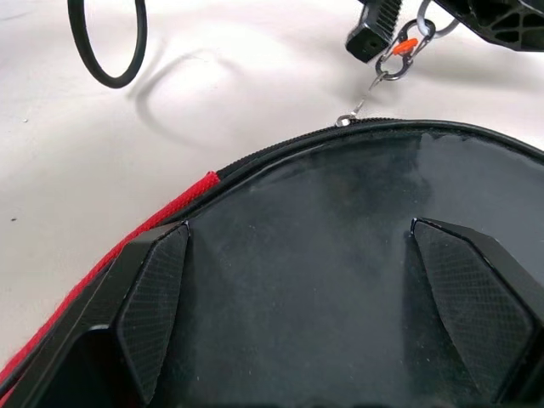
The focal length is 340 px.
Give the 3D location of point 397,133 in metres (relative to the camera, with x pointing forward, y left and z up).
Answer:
(0.124, -0.048, 0.026)

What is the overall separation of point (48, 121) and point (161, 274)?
10.6 cm

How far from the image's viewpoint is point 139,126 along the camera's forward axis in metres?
0.14

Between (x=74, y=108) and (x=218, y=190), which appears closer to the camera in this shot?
(x=218, y=190)

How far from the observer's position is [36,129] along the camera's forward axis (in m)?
0.14

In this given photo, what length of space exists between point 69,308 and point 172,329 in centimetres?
2.6

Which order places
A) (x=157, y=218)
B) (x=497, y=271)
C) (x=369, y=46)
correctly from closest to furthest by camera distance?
(x=497, y=271), (x=157, y=218), (x=369, y=46)

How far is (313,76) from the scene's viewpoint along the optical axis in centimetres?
16.7

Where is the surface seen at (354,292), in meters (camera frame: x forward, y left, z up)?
(0.095, -0.024, -0.025)

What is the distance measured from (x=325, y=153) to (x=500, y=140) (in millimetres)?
69

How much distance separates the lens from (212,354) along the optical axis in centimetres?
8.4

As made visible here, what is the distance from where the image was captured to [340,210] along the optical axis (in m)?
0.11

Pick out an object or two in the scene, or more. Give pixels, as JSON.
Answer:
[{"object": "zipper pull ring", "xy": [393, 61]}]

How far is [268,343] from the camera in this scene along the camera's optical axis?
0.09 meters

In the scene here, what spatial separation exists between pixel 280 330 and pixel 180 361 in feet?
0.09

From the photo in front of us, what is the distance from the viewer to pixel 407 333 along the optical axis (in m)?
0.09

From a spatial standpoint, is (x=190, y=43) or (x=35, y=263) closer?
(x=35, y=263)

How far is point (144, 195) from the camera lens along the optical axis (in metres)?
0.12
